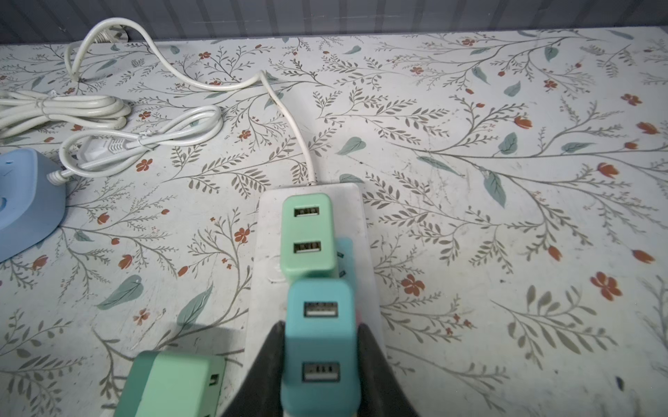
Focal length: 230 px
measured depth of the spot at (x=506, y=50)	29.7 cm
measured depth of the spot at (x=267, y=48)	34.2 cm
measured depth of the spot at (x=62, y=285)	18.7 cm
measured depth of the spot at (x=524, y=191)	19.8 cm
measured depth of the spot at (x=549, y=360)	14.1 cm
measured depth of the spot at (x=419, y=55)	30.7 cm
